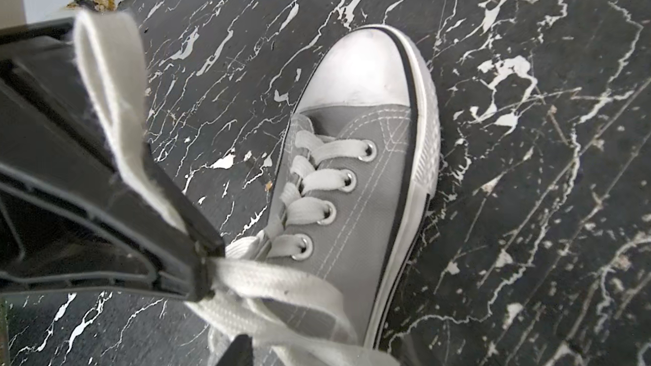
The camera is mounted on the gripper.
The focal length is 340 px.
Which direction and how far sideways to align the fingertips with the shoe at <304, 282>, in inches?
Maybe 0.5 inches to the left.
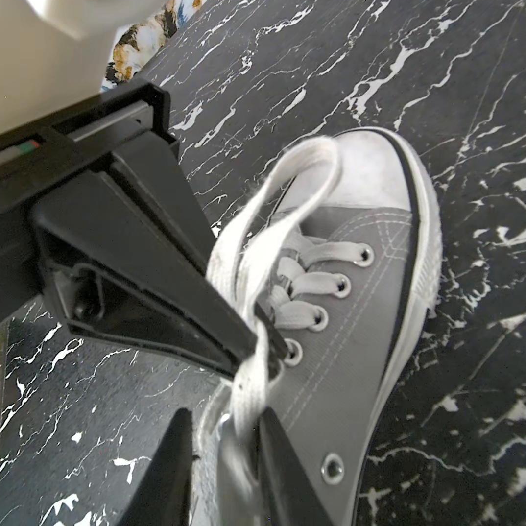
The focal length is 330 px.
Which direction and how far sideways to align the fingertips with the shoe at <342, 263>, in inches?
Maybe 1.6 inches to the right.
